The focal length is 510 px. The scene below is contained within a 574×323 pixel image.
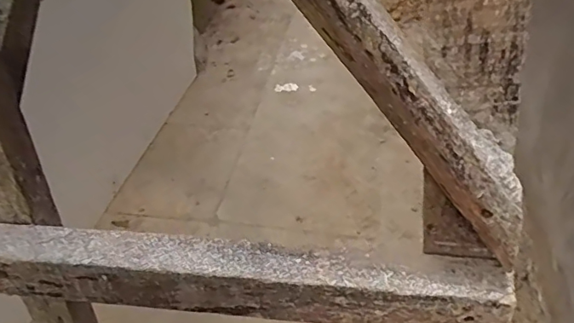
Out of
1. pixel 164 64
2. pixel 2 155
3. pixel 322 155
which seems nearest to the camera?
pixel 2 155

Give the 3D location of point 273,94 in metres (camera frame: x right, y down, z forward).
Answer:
(-0.034, -0.172, 1.309)

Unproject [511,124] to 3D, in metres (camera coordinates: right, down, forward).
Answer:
(0.155, -0.026, 0.363)

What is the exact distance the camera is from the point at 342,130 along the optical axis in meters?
1.16

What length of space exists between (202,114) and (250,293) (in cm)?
83.2

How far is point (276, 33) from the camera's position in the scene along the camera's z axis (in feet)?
5.17

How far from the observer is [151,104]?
1123 mm

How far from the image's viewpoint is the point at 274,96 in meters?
1.30

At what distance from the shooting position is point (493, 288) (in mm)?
414

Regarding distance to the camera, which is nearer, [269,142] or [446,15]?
[446,15]

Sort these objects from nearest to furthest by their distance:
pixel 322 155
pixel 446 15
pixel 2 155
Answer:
1. pixel 446 15
2. pixel 2 155
3. pixel 322 155

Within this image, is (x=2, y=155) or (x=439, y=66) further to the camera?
(x=2, y=155)

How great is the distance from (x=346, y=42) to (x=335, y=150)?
2.660 feet

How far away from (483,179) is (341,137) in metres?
0.81

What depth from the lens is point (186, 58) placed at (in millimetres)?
1038

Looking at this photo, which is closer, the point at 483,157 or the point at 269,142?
the point at 483,157

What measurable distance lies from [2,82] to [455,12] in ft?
1.21

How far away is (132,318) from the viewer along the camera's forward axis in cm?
76.9

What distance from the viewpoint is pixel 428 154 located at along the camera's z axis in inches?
13.58

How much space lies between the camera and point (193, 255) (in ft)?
1.49

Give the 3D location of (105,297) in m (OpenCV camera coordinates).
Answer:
(-0.173, 0.129, 0.477)

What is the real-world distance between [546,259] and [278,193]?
0.48m

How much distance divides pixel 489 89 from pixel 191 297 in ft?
0.99
